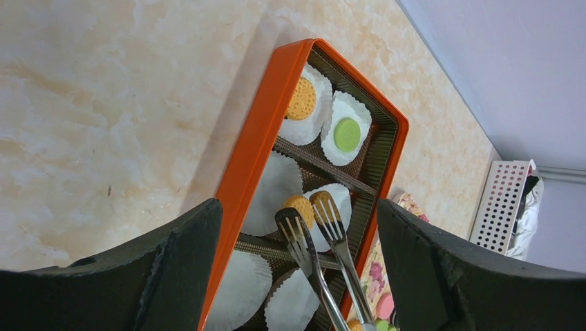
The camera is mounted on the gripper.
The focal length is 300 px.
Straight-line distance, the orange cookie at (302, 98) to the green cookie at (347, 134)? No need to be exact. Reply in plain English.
Roughly 0.09 m in a straight line.

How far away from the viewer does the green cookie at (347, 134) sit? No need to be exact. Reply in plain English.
0.40 m.

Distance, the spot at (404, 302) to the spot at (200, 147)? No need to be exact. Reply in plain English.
Roughly 0.23 m in a straight line.

